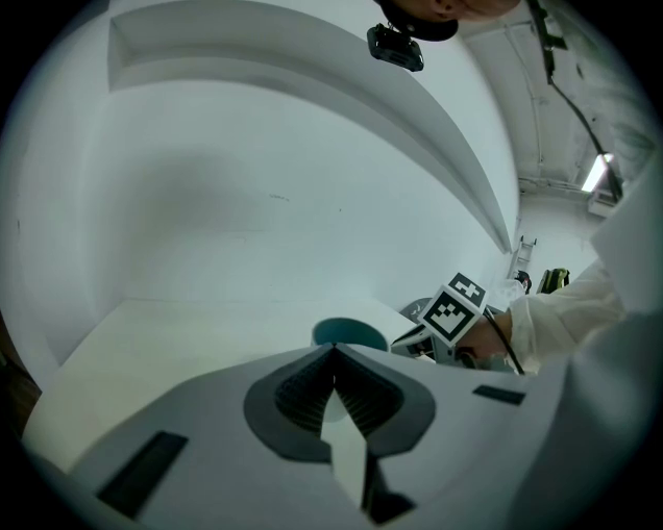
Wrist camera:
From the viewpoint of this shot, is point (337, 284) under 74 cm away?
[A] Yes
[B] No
A
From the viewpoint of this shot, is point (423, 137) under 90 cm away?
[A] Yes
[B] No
A
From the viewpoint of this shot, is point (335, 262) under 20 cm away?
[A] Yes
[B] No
B
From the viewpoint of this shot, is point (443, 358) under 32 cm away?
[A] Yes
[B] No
A
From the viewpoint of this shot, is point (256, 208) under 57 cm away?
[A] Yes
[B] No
A
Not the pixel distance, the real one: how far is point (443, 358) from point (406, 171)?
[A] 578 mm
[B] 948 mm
A
